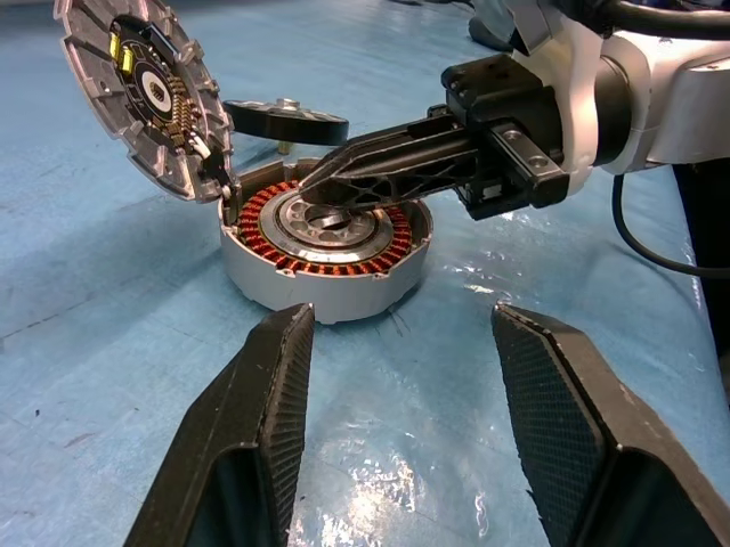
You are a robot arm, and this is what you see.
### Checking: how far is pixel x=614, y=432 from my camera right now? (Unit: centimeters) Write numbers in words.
Six centimetres.

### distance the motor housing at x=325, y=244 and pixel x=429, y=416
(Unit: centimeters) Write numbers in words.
Eight centimetres.

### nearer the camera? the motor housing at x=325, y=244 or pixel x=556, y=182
Pixel x=556, y=182.

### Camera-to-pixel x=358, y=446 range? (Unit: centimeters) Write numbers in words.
Fifteen centimetres.

